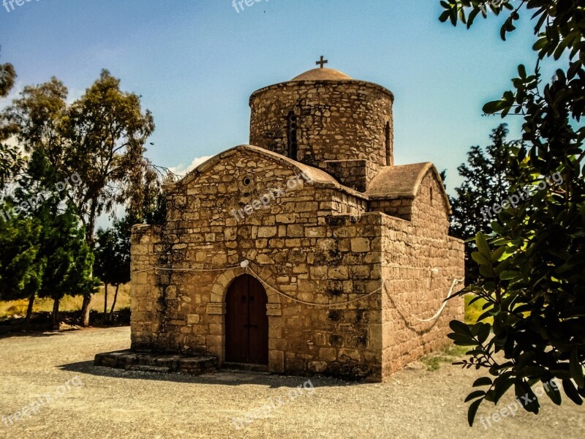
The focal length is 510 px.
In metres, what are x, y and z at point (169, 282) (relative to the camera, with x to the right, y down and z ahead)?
(-2.48, 1.26, 10.23)

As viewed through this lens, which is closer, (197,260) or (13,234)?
(197,260)

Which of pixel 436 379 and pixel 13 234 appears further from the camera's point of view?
pixel 13 234

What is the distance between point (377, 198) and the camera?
10.7 m

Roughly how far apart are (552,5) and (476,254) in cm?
103

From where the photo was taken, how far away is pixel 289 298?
30.0 ft

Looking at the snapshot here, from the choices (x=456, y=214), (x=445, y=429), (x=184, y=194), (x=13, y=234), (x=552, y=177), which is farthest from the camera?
(x=456, y=214)

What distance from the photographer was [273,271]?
934 cm

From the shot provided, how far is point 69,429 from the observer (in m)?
5.88

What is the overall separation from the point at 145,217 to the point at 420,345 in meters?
13.4

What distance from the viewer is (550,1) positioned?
6.38ft

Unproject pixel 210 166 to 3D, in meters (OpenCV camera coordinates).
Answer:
(-1.64, -1.06, 10.15)

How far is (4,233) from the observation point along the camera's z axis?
14797mm

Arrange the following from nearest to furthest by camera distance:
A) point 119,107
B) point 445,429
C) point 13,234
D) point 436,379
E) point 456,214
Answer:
point 445,429 → point 436,379 → point 13,234 → point 119,107 → point 456,214

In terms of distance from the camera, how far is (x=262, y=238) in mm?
9484

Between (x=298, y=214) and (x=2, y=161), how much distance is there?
4923 mm

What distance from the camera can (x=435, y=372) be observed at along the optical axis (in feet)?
30.1

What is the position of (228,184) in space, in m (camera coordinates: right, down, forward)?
(-1.25, -0.68, 9.98)

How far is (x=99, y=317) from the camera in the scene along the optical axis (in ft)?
66.6

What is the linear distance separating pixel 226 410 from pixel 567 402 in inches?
183

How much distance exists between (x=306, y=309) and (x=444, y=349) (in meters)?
4.59

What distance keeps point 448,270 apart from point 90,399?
28.9 ft

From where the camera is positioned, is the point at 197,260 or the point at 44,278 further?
the point at 44,278
